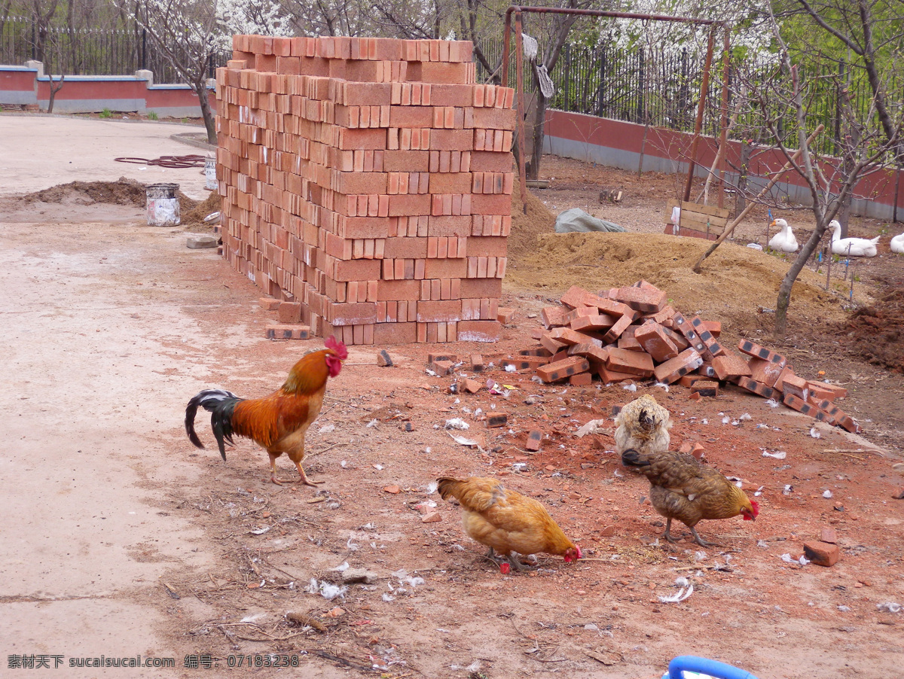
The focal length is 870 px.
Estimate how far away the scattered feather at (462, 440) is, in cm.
689.1
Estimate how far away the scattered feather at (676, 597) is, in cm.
470.7
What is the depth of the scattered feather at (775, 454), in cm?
690.6
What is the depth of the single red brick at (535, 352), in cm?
907.0
